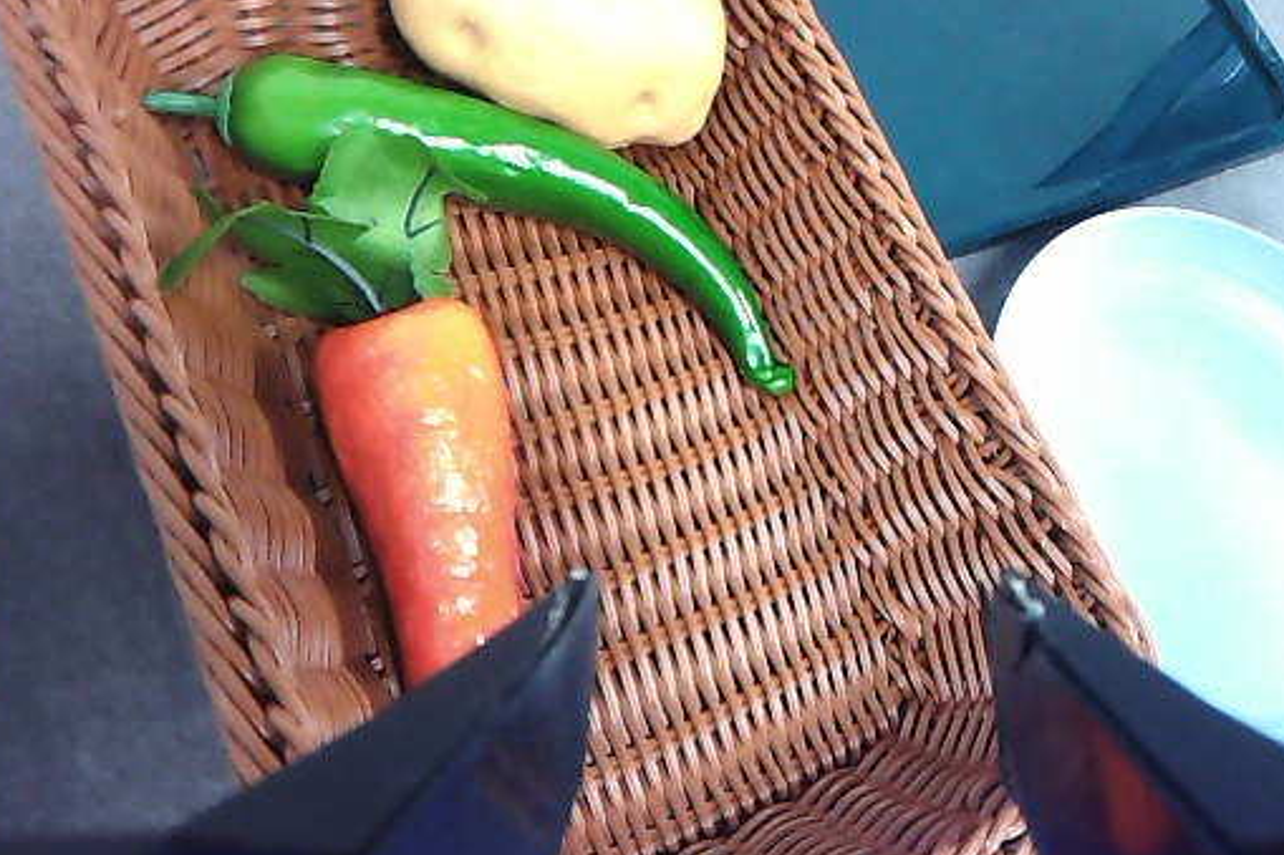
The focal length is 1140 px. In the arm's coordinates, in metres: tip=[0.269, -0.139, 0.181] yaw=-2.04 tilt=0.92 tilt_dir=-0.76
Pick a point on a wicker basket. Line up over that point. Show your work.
Wicker basket: at (745, 818)
Where the gripper would land: (543, 827)
Error right in the image ≈ -0.015 m, ignoring height (the point only appears right of the landing spot because of the viewpoint)
Error up in the image ≈ -0.026 m
Image right, in the arm's axes = (cos(yaw), sin(yaw)) = (cos(-2.04), sin(-2.04)) = (-0.452, -0.892)
Image up, in the arm's axes = (-sin(yaw), cos(yaw)) = (0.892, -0.452)
Move = error right * image right + error up * image up = -0.015 * (-0.452, -0.892) + (-0.026) * (0.892, -0.452) = (-0.016, 0.025) m
Target = tip + move = (0.269, -0.139) + (-0.016, 0.025) = (0.253, -0.114) m
Length of the move = sqrt((-0.016)^2 + 0.025^2) = 0.030 m
Lined up already (within 0.02 m)? 0.030 >= 0.02, so no
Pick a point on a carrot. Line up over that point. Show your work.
Carrot: at (409, 379)
Where the gripper would land: (543, 827)
Error right in the image ≈ -0.047 m
Error up in the image ≈ 0.084 m
Image right, in the arm's axes = (cos(yaw), sin(yaw)) = (cos(-2.04), sin(-2.04)) = (-0.452, -0.892)
Image up, in the arm's axes = (-sin(yaw), cos(yaw)) = (0.892, -0.452)
Move = error right * image right + error up * image up = -0.047 * (-0.452, -0.892) + 0.084 * (0.892, -0.452) = (0.096, 0.004) m
Target = tip + move = (0.269, -0.139) + (0.096, 0.004) = (0.365, -0.135) m
Length of the move = sqrt(0.096^2 + 0.004^2) = 0.096 m
Lined up already (within 0.02 m)? 0.096 >= 0.02, so no
